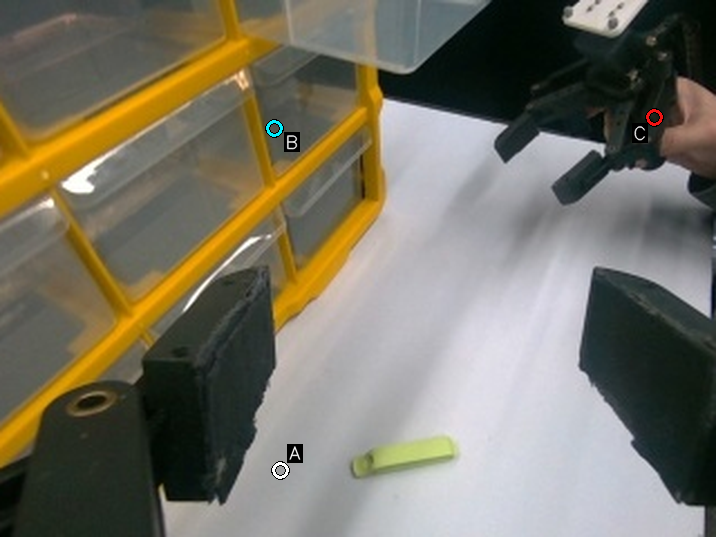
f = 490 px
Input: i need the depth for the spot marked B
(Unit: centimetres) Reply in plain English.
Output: 31.3 cm.
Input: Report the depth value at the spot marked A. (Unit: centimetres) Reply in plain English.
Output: It's roughly 32.0 cm from the lens.
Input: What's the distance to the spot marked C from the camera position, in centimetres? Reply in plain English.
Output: Depth: 32.2 cm.
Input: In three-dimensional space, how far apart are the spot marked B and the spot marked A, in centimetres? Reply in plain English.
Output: Best guess: 22.2 cm.
